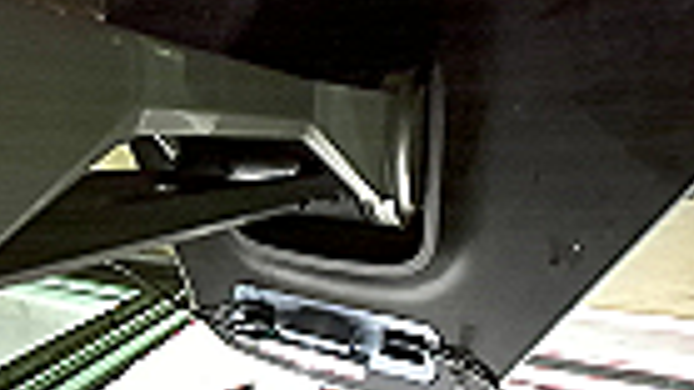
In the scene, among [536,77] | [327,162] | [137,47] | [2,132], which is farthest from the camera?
[536,77]

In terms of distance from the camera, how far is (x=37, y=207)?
11.5cm

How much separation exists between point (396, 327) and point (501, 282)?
11.0 cm

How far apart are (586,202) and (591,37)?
12.3 centimetres

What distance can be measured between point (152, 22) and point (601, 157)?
0.473 meters

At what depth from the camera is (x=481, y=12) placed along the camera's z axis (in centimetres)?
35.7

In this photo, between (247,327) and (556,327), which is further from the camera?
(247,327)

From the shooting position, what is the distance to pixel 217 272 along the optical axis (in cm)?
53.3

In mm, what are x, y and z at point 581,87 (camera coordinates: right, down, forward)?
(176, -81, 341)

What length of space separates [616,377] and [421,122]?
553mm

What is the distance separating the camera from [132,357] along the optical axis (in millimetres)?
867

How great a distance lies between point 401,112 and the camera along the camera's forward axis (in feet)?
1.040

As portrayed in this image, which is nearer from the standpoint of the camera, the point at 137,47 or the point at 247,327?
the point at 137,47

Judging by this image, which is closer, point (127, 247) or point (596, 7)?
point (127, 247)

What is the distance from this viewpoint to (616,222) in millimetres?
343

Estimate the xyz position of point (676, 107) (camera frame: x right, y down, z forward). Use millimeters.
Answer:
(231, -61, 320)

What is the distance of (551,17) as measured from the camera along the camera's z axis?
0.342 m

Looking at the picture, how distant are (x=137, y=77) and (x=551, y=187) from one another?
313 mm

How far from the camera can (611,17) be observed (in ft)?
1.078

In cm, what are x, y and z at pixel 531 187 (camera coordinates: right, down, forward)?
(14.6, -0.6, 36.1)

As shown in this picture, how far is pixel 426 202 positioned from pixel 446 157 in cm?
4.4

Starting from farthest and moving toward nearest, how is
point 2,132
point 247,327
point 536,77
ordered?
point 247,327 → point 536,77 → point 2,132

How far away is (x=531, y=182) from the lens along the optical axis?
14.17 inches
